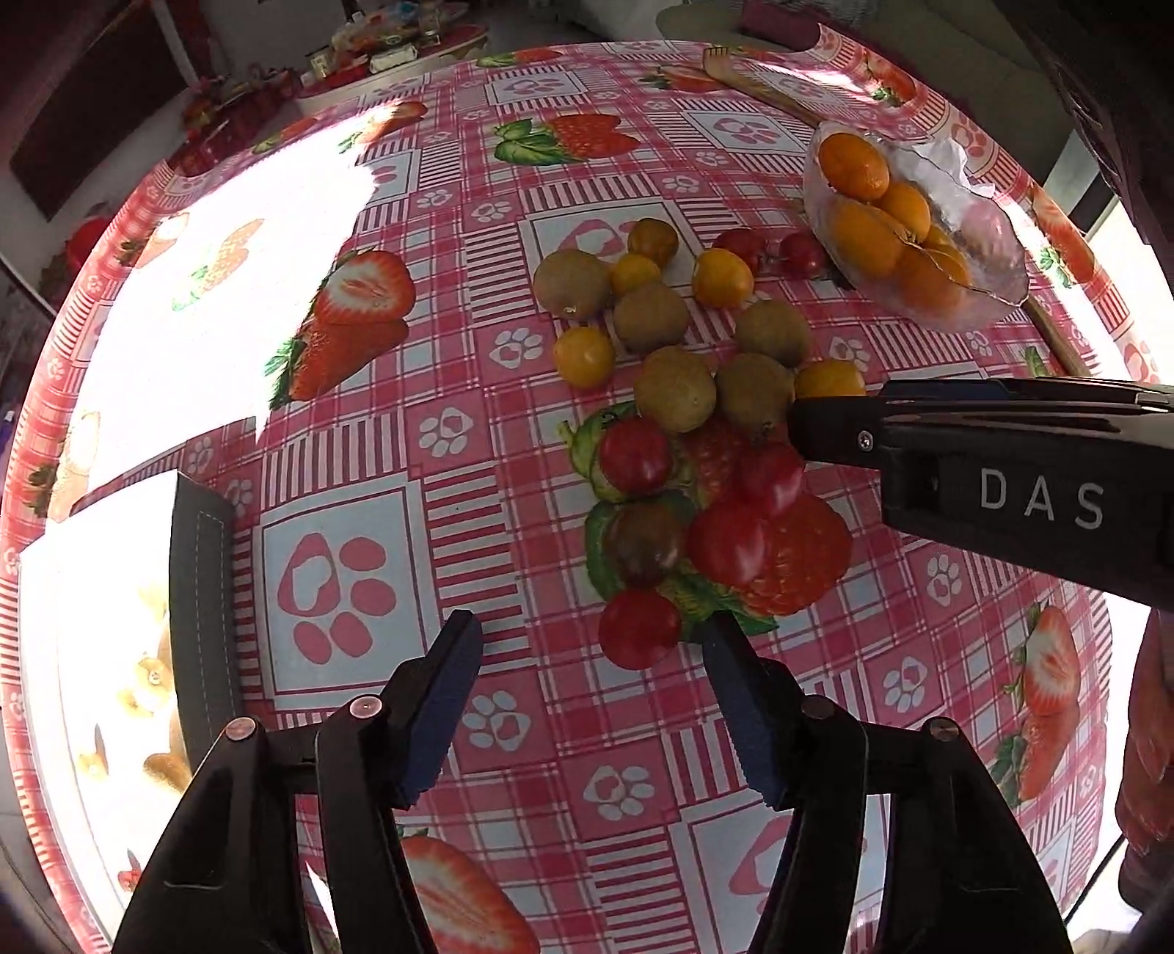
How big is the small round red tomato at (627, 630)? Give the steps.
Actual span ≈ 2.1 cm
Endpoints: (599, 630), (681, 630)
Apparent span = 681 − 599 = 82 px
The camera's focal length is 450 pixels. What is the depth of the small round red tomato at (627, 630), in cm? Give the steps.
Depth = focal length × actual span ÷ apparent span = 450 × 2.1 ÷ 82 = 11.5 cm
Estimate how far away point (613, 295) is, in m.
0.148
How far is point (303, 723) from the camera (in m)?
0.114
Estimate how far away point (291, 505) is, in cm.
13.8
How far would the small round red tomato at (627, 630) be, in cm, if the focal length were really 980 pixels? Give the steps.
Depth = focal length × actual span ÷ apparent span = 980 × 2.1 ÷ 82 = 25.1 cm
